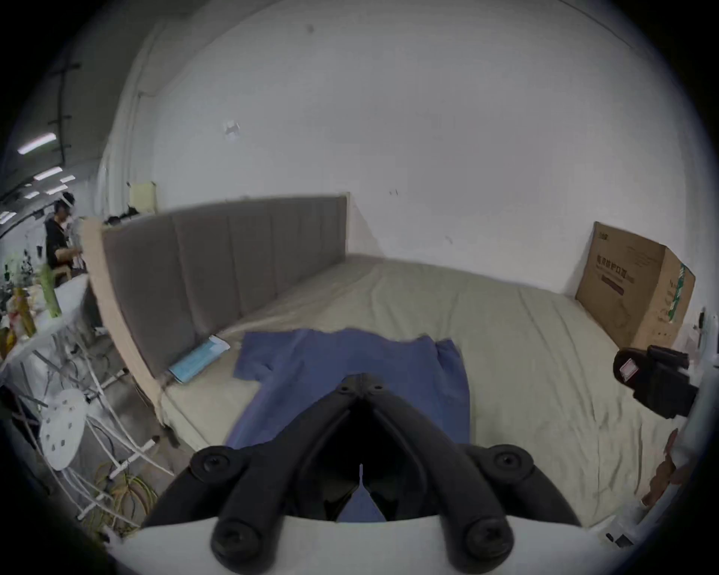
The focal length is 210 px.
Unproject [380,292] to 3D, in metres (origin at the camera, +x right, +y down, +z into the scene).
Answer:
(0.077, 0.016, 0.798)

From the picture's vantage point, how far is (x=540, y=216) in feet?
2.698

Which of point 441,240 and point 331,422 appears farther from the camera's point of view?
point 441,240

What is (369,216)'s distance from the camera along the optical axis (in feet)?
3.912

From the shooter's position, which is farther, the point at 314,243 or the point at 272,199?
the point at 314,243

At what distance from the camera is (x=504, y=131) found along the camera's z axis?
72.8cm

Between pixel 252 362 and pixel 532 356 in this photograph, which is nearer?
pixel 252 362

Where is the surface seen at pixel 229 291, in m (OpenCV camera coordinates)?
(-0.361, 0.008, 0.520)

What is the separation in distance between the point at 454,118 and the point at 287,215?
98.8 cm

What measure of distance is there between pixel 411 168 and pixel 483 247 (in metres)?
0.580

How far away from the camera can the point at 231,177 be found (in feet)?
4.633

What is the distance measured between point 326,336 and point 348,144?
1103mm

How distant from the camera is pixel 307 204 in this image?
0.795 metres

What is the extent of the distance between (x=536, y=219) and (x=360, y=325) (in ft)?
3.544

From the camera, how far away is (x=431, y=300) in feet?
2.460

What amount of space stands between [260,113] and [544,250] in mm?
2098

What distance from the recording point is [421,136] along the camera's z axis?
913 mm

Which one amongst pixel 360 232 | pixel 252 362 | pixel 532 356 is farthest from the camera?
pixel 360 232

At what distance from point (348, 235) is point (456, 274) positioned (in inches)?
26.12

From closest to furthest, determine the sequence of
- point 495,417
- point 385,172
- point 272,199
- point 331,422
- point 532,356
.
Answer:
point 331,422 < point 495,417 < point 532,356 < point 272,199 < point 385,172

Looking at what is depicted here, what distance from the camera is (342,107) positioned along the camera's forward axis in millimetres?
972

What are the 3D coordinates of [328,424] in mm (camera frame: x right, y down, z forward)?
(-12, 50, 68)

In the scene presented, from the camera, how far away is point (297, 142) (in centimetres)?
114.7
